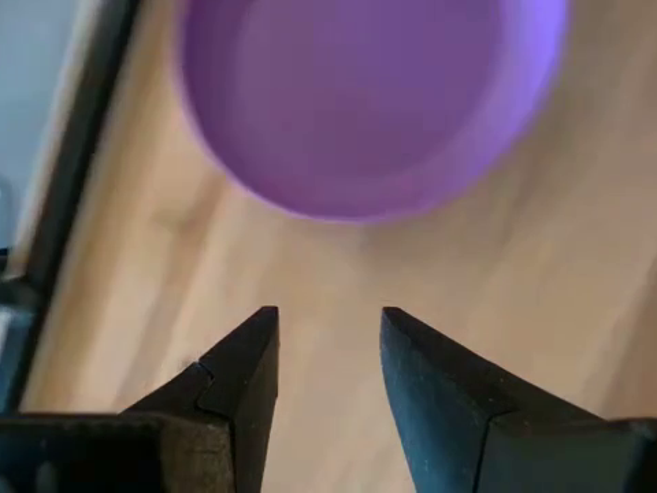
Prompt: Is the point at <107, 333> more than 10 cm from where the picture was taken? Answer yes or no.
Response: Yes.

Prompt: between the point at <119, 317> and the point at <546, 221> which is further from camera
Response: The point at <119, 317>.

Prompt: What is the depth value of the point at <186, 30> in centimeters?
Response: 24.4 cm.

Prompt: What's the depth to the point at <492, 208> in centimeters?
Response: 24.2 cm.

